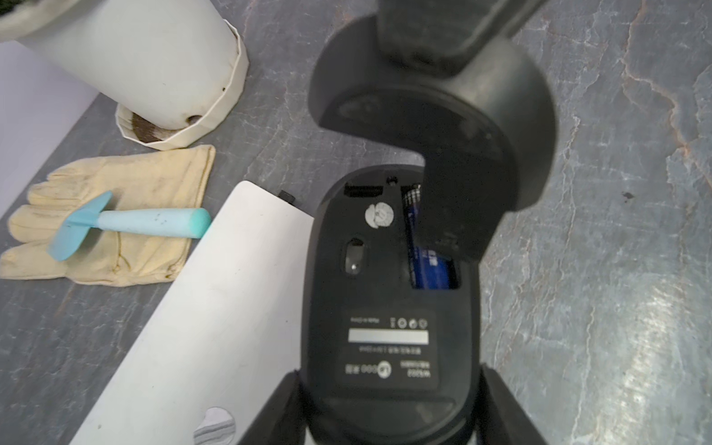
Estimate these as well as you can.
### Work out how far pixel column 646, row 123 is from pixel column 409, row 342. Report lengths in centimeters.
Straight line: 23.9 centimetres.

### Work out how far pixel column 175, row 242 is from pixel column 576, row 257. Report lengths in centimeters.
Straight line: 32.6 centimetres.

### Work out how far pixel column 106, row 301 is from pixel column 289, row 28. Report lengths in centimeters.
Straight line: 32.4 centimetres.

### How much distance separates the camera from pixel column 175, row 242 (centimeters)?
Estimated at 29.6 centimetres.

